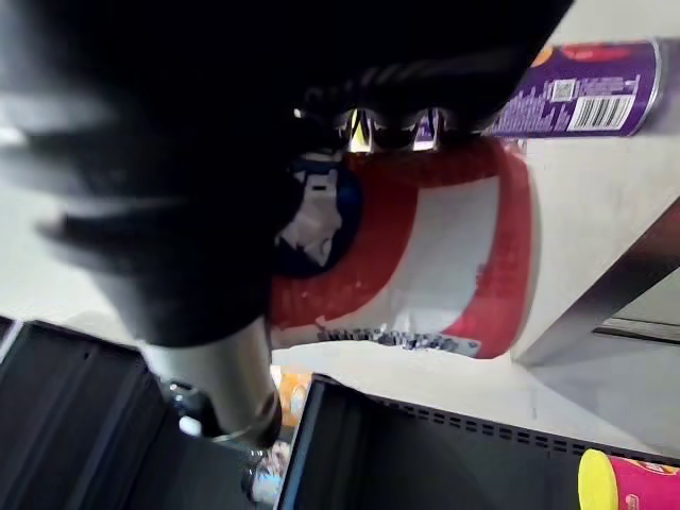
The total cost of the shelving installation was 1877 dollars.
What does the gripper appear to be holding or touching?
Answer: The gripper appears to be in contact with a red and white package that bears a dark blue circle.
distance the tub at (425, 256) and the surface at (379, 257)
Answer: I'd say 13 millimeters.
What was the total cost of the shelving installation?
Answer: 1877 dollars
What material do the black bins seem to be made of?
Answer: The black bins seem to be made of rigid plastic.
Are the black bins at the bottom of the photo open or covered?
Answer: The black bins are open, with no cover over them.
